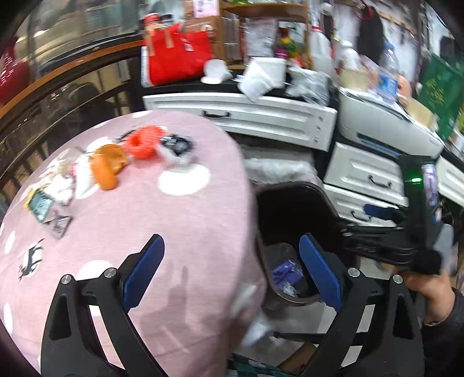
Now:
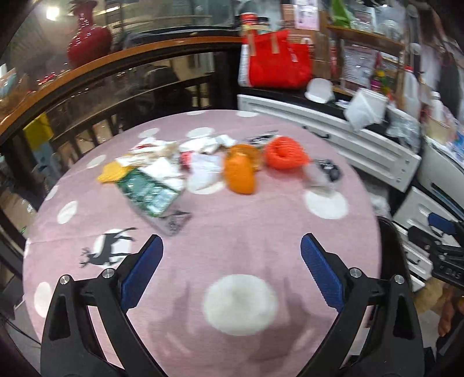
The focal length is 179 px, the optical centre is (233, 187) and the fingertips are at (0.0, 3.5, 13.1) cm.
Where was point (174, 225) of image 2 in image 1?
[59, 228]
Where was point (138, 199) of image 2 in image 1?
[34, 213]
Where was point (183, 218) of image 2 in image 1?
[65, 221]
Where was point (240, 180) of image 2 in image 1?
[102, 178]
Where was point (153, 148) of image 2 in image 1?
[53, 168]
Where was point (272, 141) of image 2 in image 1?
[134, 133]
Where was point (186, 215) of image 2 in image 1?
[67, 218]
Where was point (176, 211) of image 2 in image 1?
[57, 216]
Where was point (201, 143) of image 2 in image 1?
[86, 153]
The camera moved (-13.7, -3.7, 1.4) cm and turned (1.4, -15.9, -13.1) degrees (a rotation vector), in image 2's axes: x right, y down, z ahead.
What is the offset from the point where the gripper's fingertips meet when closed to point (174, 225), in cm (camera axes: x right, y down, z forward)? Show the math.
In image 1: (59, 228)
Lens distortion: too large to triangulate
Estimated depth ≈ 21.6 cm
Right of the camera ≈ -7.5 cm
Down from the camera ≈ 4.8 cm
Offset = (right, down, depth) − fingertips = (-7.5, 4.8, 21.6) − (0.0, 3.5, 13.1) = (-7.5, 1.3, 8.5) cm
Would closing now pinch that exact spot? no
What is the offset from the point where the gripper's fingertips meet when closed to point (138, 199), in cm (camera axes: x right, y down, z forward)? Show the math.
In image 1: (34, 213)
Lens distortion: too large to triangulate
Estimated depth ≈ 20.4 cm
Right of the camera ≈ -12.0 cm
Down from the camera ≈ 1.5 cm
Offset = (right, down, depth) − fingertips = (-12.0, 1.5, 20.4) − (0.0, 3.5, 13.1) = (-12.0, -2.0, 7.3) cm
Would closing now pinch that exact spot? no
